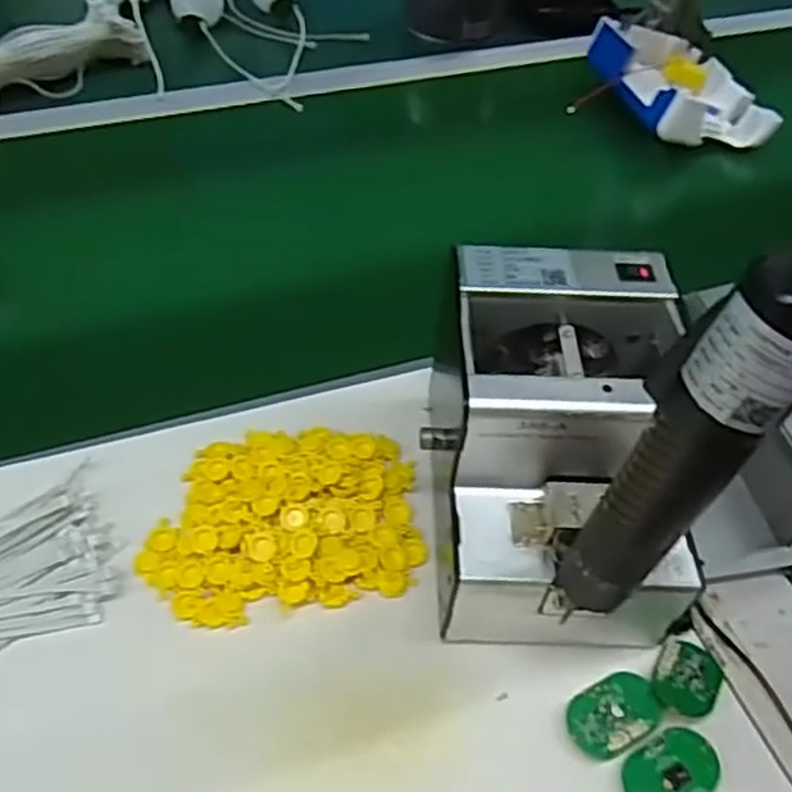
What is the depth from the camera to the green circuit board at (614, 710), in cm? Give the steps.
Opposite edges: (572, 740), (652, 687)
Physical span across the line of sight ≈ 5.1 cm
Span in pixels = √((652 − 572)² + (740 − 687)²) = 96 px
Focal length ≈ 790 px
Depth = focal length × physical span ÷ span in pixels = 790 × 5.1 ÷ 96 = 42.0 cm
